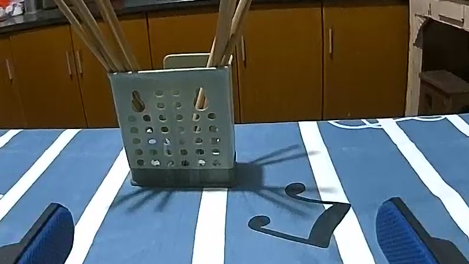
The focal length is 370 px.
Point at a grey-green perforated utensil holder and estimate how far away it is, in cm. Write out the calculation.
Position in the image: (175, 143)
Endpoints: (169, 56), (175, 187)
Size in the image = sqrt((175 - 169)**2 + (187 - 56)**2) = 131 px
True size ~ 16.0 cm
Distance from the camera = focal length * true size / size in the image = 370 * 16.0 / 131 = 45.2 cm
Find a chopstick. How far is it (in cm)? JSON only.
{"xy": [93, 47], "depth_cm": 37.0}
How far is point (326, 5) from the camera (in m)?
1.51
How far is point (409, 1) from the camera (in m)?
1.43
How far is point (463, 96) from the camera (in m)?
1.14
